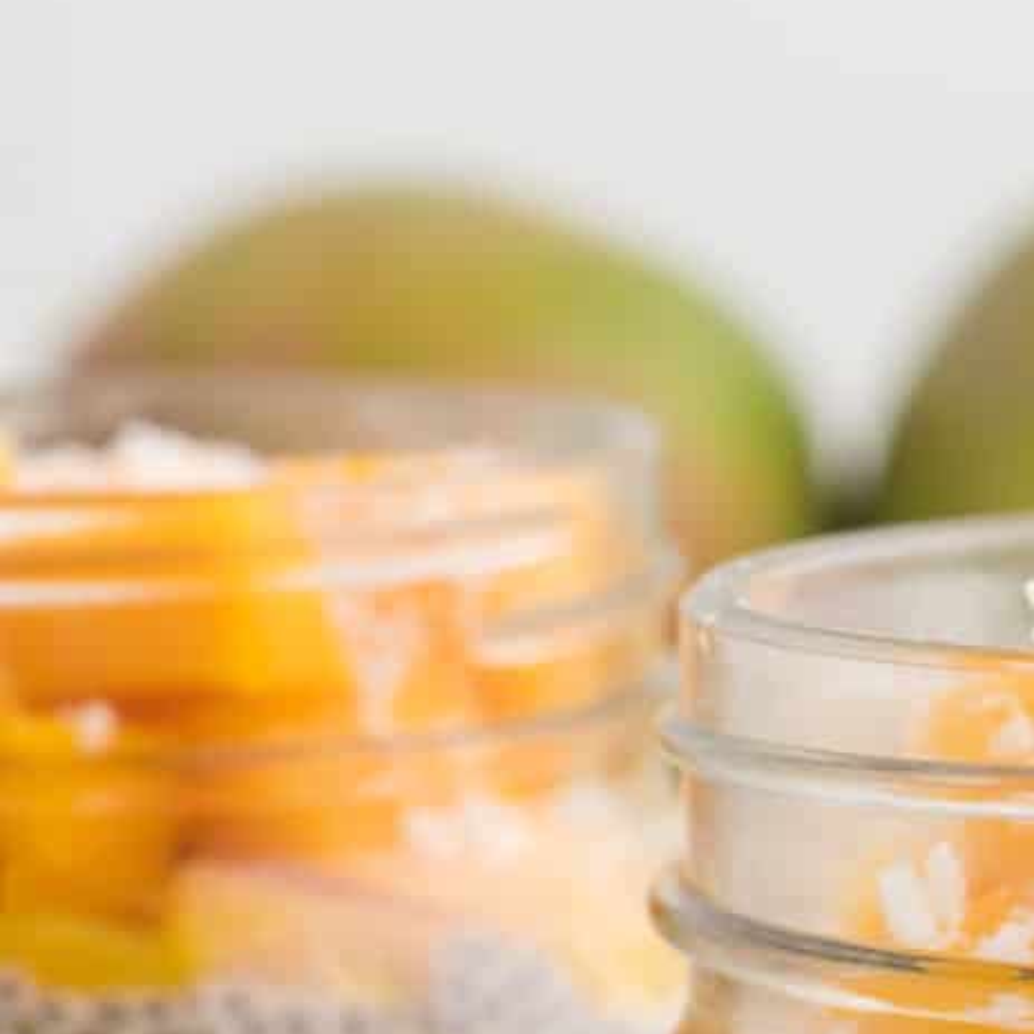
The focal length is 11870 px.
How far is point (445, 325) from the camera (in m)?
1.100
